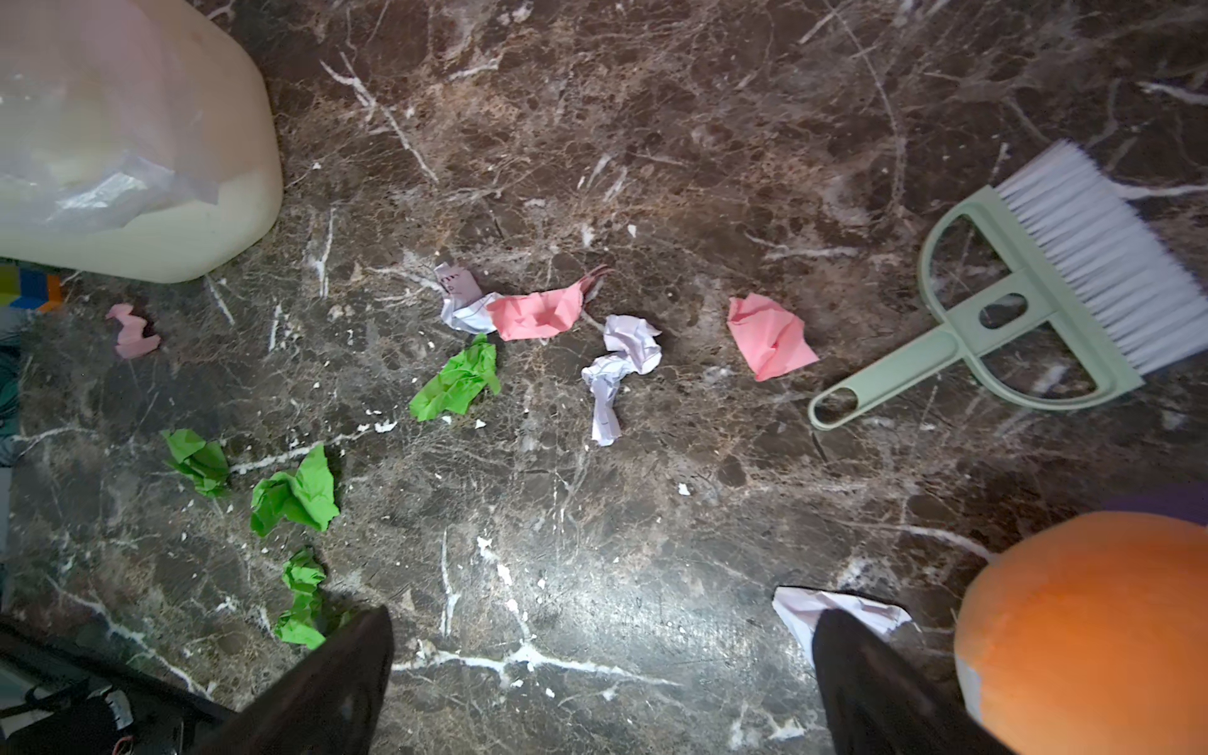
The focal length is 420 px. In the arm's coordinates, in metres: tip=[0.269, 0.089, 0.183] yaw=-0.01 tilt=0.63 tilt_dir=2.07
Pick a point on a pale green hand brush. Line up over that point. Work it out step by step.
Pale green hand brush: pixel (1096, 276)
Where the gripper would land: (689, 502)
Error right in the picture: about 0.192 m
Error up in the picture: about 0.109 m
Picture right, in the arm's axes = (cos(yaw), sin(yaw)) = (cos(-0.01), sin(-0.01)) = (1.000, -0.010)
Picture up, in the arm's axes = (-sin(yaw), cos(yaw)) = (0.010, 1.000)
Move = error right * picture right + error up * picture up = 0.192 * (1.000, -0.010) + 0.109 * (0.010, 1.000) = (0.193, 0.107) m
New position = tip + move = (0.269, 0.089) + (0.193, 0.107) = (0.462, 0.196) m
Distance to move = sqrt(0.193^2 + 0.107^2) = 0.221 m
Already lined up (within 0.02 m)? 0.221 >= 0.02, so no
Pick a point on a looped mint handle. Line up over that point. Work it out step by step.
Looped mint handle: pixel (962, 339)
Where the gripper would land: (689, 502)
Error right in the picture: about 0.139 m
Error up in the picture: about 0.084 m
Picture right, in the arm's axes = (cos(yaw), sin(yaw)) = (cos(-0.01), sin(-0.01)) = (1.000, -0.010)
Picture up, in the arm's axes = (-sin(yaw), cos(yaw)) = (0.010, 1.000)
Move = error right * picture right + error up * picture up = 0.139 * (1.000, -0.010) + 0.084 * (0.010, 1.000) = (0.140, 0.083) m
New position = tip + move = (0.269, 0.089) + (0.140, 0.083) = (0.409, 0.172) m
Distance to move = sqrt(0.140^2 + 0.083^2) = 0.163 m
Already lined up (within 0.02 m)? 0.163 >= 0.02, so no
